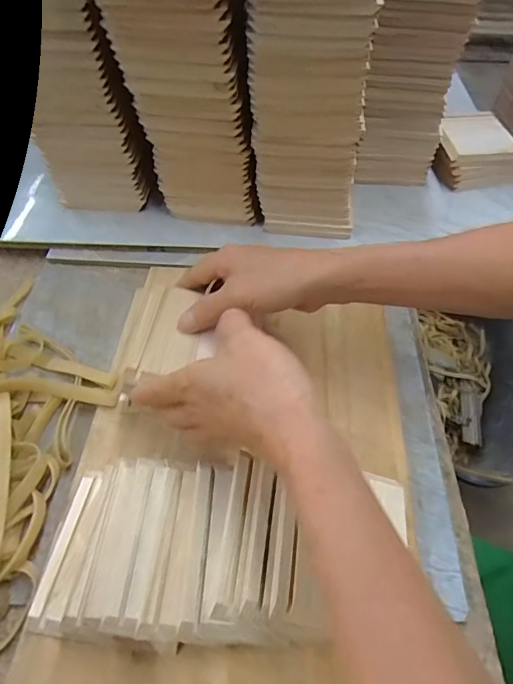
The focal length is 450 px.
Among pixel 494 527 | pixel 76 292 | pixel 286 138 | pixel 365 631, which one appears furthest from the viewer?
pixel 494 527

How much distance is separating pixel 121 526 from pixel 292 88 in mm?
354

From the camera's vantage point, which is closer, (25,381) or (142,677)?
(142,677)

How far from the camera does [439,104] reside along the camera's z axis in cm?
45.7

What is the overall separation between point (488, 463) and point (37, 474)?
931 millimetres

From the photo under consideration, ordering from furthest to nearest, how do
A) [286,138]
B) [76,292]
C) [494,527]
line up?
1. [494,527]
2. [76,292]
3. [286,138]

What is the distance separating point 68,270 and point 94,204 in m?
0.085

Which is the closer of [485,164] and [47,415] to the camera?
[47,415]

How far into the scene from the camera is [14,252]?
20.48 inches

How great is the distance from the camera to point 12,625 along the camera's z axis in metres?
0.330

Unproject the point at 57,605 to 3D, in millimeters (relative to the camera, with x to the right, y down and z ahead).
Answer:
(-123, 161, 309)

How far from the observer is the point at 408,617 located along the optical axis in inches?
7.44

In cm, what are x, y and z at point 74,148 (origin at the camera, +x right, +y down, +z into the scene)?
(-18.9, -20.3, 45.2)

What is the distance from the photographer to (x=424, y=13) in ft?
1.224

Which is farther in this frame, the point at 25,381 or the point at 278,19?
the point at 25,381

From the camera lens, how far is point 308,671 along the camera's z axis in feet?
0.976

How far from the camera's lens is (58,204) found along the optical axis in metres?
0.521

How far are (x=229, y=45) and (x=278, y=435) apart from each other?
0.990 ft

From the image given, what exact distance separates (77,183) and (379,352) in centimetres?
37.3

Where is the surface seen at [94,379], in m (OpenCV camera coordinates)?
(-0.141, 0.030, 0.407)

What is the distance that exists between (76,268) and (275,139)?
0.259 meters

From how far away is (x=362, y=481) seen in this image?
22.8cm

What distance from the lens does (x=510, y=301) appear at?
1.017ft
